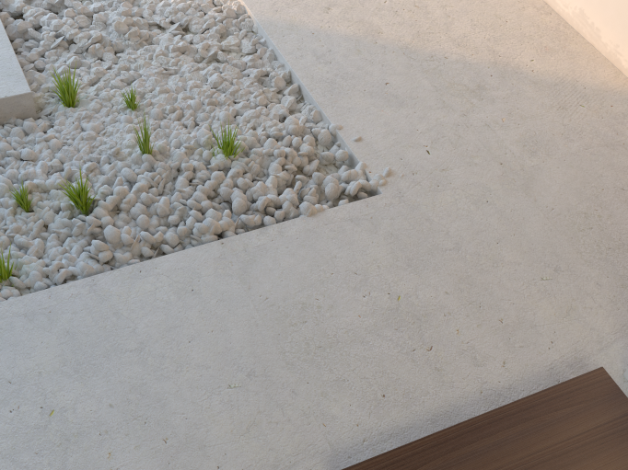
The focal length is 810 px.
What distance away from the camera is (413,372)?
1975mm

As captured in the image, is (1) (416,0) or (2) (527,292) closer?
(2) (527,292)

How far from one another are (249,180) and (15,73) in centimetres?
82

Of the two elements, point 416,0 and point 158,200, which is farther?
point 416,0

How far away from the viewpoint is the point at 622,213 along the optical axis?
7.99ft

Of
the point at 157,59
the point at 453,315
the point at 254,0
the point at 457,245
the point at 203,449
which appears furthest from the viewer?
the point at 254,0

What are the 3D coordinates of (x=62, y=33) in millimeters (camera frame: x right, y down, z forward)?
(-841, -669, 2763)

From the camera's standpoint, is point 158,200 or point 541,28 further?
point 541,28

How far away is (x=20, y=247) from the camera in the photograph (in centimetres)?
219

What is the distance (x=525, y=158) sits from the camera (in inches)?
101

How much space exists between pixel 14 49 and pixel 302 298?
141cm

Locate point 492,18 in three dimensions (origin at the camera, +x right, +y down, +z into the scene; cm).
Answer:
(64, -78, 308)

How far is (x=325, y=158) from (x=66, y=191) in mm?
775

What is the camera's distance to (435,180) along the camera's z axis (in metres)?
2.45

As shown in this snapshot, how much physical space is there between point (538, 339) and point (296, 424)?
0.68 m

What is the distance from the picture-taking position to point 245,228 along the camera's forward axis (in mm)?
2318

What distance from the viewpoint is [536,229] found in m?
2.36

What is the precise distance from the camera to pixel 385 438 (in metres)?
1.84

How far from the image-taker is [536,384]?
1986 mm

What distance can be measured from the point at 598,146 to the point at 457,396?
111 cm

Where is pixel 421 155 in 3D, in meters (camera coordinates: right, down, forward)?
(0.33, -0.24, 2.53)

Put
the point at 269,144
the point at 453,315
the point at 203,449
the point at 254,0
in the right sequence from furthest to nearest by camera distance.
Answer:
the point at 254,0, the point at 269,144, the point at 453,315, the point at 203,449

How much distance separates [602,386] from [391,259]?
636mm
